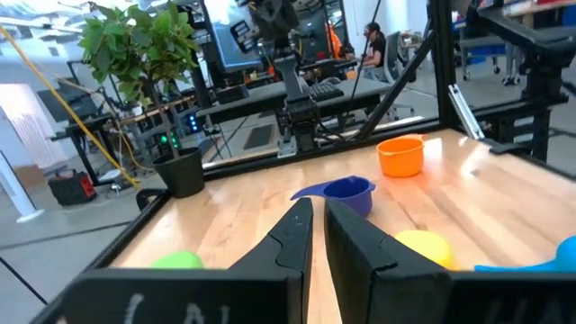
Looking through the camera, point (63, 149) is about 4.596 m away.
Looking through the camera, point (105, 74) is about 0.571 m away.
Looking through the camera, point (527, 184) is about 0.426 m away.
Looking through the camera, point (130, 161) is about 4.430 m away.
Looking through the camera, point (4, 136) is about 4.140 m away.
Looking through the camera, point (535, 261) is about 0.298 m away.
